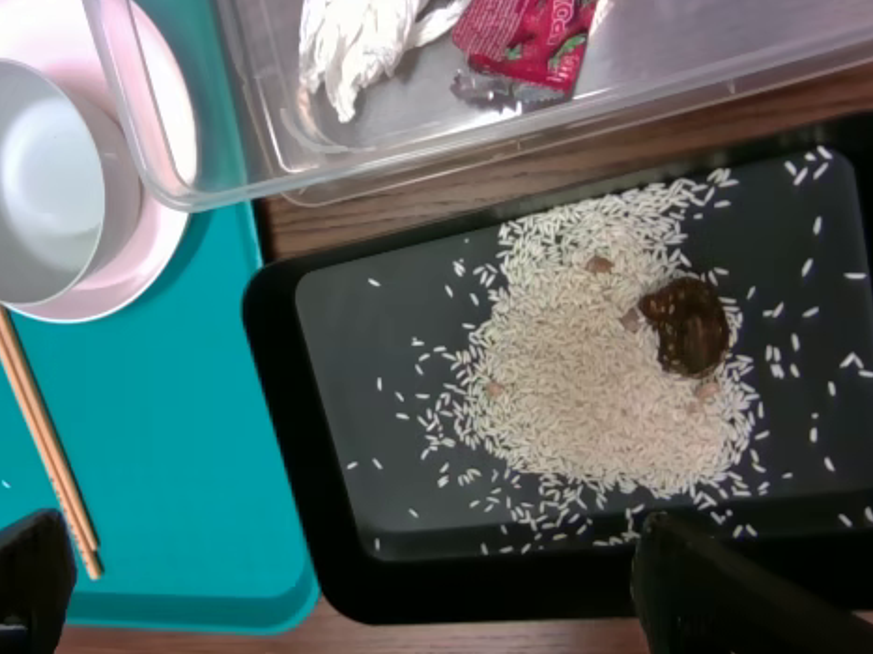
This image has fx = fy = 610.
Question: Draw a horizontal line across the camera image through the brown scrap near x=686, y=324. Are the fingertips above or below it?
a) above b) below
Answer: b) below

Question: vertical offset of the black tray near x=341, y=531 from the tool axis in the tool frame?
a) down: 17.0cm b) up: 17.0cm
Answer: a) down: 17.0cm

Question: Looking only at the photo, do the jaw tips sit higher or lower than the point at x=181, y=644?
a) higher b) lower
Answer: a) higher

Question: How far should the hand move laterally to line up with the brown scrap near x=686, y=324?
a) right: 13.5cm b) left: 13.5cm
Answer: a) right: 13.5cm

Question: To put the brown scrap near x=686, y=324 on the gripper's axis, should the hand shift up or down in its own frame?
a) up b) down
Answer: b) down

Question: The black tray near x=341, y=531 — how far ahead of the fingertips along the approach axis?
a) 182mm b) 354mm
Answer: a) 182mm

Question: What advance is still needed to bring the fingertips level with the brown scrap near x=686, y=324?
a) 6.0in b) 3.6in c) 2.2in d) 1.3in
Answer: a) 6.0in

